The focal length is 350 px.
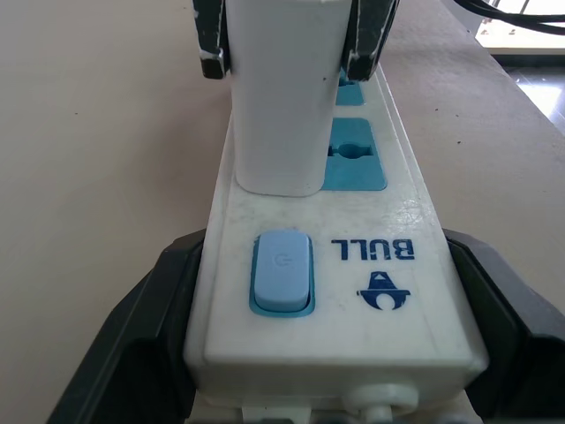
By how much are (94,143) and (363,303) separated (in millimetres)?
142

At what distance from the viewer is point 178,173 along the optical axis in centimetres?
14.4

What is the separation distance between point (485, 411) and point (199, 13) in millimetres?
97

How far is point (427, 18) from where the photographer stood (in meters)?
0.258

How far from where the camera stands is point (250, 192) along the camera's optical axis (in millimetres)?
95

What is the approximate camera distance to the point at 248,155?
0.088m

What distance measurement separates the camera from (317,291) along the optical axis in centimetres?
7.4

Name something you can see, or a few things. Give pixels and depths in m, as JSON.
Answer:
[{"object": "pale blue rocker switch", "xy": [282, 273], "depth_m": 0.073}]

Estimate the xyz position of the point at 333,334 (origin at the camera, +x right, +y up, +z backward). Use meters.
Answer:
(0.010, -0.024, -0.068)

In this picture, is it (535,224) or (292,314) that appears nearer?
(292,314)

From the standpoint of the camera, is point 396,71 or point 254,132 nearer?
point 254,132

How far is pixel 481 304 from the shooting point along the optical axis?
0.070 m

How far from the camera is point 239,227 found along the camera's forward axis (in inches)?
3.41

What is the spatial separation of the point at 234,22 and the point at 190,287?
55mm

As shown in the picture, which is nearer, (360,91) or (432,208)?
(432,208)

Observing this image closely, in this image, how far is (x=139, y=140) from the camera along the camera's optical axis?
6.22 inches

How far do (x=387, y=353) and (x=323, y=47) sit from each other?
61 millimetres

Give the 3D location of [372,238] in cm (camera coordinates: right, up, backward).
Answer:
(2.2, -0.6, -8.4)
